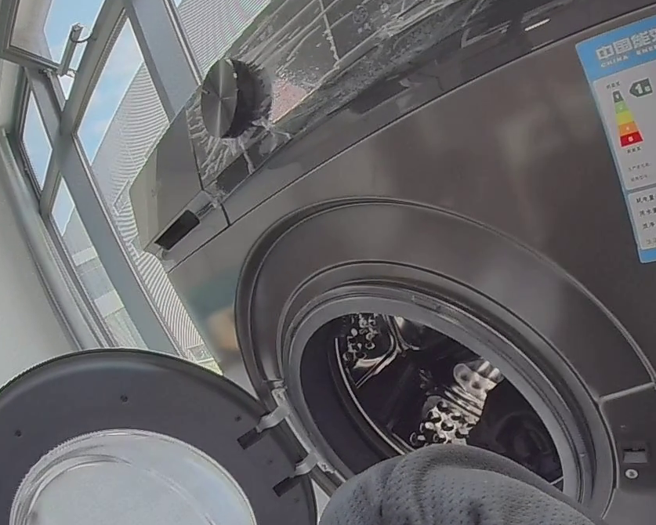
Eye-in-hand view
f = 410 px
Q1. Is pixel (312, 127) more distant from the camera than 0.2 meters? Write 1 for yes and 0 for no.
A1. 1

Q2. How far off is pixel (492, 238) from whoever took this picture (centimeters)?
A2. Approx. 21.8 centimeters.

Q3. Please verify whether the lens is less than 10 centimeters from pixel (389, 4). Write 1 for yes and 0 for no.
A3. 0

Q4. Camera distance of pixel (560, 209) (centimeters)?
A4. Approx. 18.3 centimeters.

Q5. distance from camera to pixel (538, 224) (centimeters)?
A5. Approx. 19.5 centimeters.

